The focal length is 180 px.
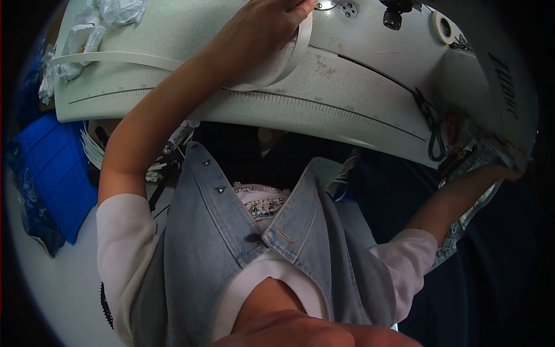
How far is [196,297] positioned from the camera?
0.134m

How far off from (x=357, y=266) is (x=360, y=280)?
2.2 cm

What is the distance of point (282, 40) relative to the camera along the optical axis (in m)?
0.133

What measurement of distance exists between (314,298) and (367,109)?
0.854 feet

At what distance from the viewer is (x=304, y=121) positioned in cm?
23.6

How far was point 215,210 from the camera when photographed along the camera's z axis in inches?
8.55

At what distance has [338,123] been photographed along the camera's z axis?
0.238 meters

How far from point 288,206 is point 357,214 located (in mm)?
949

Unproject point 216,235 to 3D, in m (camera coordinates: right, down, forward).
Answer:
(-0.072, 0.072, 0.192)

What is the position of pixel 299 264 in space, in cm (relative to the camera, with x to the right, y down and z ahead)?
(2.6, 10.3, 18.2)

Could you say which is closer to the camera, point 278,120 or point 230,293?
point 230,293

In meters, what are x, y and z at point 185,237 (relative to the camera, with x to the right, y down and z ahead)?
(-0.108, 0.074, 0.181)

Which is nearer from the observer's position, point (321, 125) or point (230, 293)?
point (230, 293)

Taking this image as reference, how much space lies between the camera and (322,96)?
21.4 centimetres

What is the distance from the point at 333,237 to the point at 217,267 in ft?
0.519

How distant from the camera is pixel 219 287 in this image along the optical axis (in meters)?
0.150

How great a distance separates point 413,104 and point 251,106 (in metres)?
0.262

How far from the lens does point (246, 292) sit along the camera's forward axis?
163 millimetres

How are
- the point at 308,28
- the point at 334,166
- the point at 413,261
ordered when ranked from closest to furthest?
the point at 308,28 → the point at 413,261 → the point at 334,166

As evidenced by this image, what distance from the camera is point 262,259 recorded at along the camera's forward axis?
0.204 metres

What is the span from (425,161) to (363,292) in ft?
0.996

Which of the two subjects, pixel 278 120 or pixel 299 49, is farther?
pixel 278 120

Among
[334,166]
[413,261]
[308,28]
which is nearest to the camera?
[308,28]
